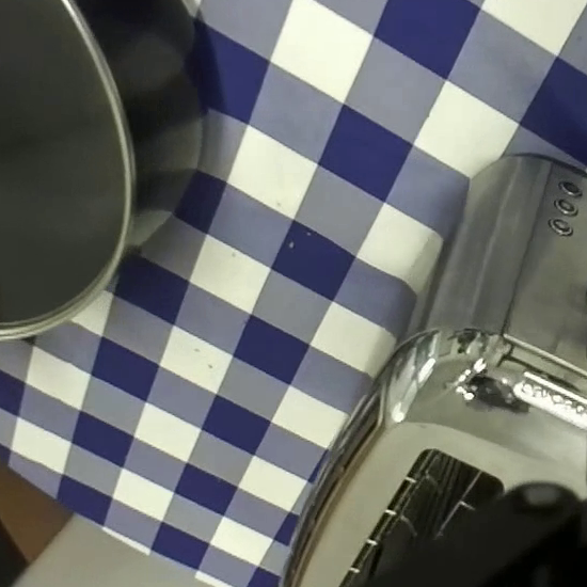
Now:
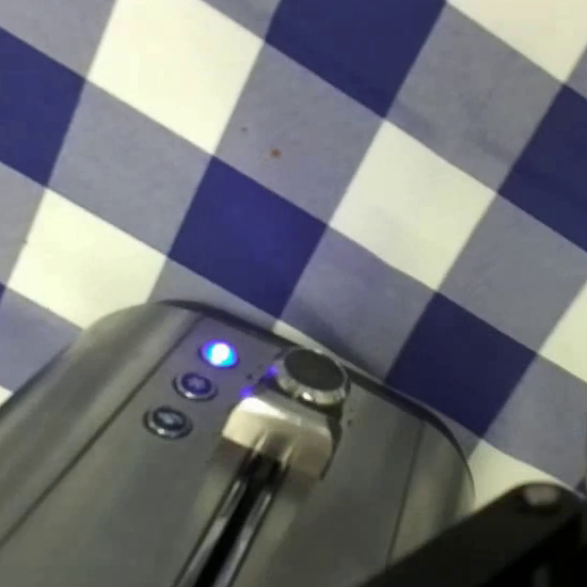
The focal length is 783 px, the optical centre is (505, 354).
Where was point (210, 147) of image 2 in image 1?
[556, 51]
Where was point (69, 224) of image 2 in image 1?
[459, 103]
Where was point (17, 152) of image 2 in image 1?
[430, 57]
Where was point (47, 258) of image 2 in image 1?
[442, 126]
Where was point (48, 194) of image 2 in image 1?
[447, 84]
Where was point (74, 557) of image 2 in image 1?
[548, 288]
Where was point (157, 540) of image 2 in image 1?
[579, 285]
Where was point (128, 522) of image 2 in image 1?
[564, 275]
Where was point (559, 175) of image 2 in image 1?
out of view
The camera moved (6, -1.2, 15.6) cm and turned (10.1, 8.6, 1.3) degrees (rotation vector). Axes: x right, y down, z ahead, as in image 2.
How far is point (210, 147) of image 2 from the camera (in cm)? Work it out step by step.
Same point in image 1: (556, 51)
Lens distortion: small
With the camera's turn undone = (556, 51) rotated by (-10.1, -8.6, -1.3) degrees = (433, 201)
Disparity in x = 433 - 210 = 223 px
Pixels from centre = 433 - 505 = -72 px
Depth = (focal length × move right - pixels from centre × move ahead) / disparity = (783 × 6 - (-72) × 15.6) / 223 = (4698 - (-1123.2)) / 223 = 5821.2 / 223 = 26.1 cm
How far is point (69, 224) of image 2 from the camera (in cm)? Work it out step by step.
Same point in image 1: (459, 103)
Lens distortion: small
With the camera's turn undone = (459, 103) rotated by (-10.1, -8.6, -1.3) degrees = (339, 248)
Disparity in x = 339 - 69 = 270 px
Pixels from centre = 339 - 505 = -166 px
Depth = (focal length × move right - pixels from centre × move ahead) / disparity = (783 × 6 - (-166) × 15.6) / 270 = (4698 - (-2589.6)) / 270 = 7287.6 / 270 = 27.0 cm
